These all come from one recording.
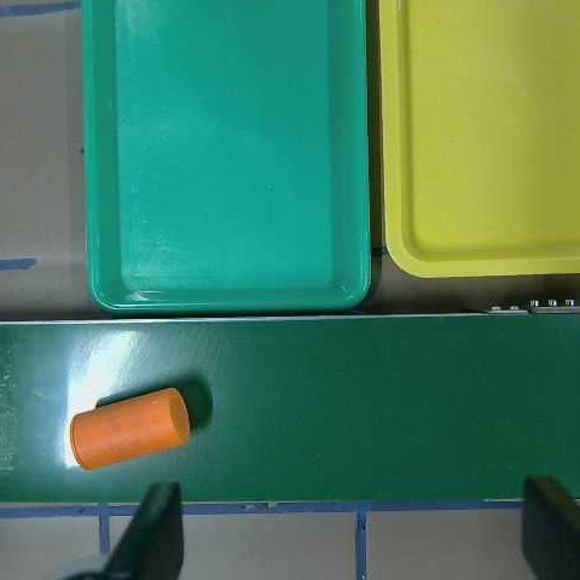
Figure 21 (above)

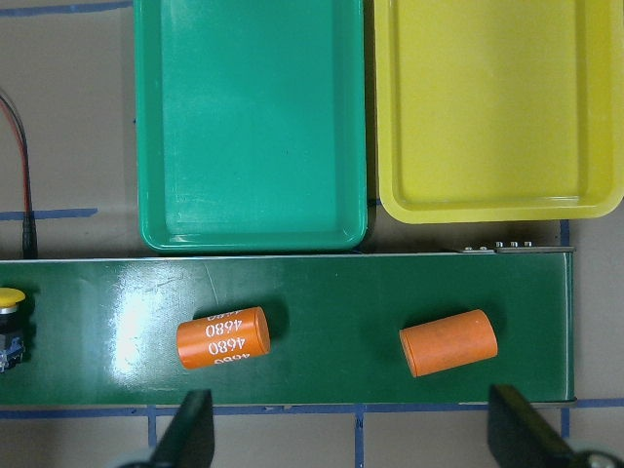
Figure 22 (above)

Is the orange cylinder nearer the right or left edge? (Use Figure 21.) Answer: Left.
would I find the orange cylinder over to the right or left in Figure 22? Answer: Right.
